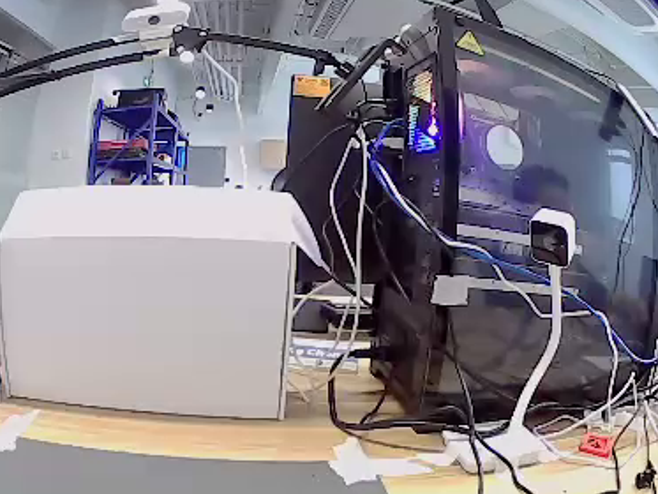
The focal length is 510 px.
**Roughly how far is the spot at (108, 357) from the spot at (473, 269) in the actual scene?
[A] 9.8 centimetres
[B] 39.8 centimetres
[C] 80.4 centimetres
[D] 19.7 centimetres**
B

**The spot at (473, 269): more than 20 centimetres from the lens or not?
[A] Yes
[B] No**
A

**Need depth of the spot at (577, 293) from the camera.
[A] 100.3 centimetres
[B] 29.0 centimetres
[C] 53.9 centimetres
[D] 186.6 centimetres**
C

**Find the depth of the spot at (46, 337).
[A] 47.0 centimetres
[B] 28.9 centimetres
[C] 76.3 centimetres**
A

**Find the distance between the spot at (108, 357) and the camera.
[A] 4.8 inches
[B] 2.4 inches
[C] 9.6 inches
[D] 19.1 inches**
D

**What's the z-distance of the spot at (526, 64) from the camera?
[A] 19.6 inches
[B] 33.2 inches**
A

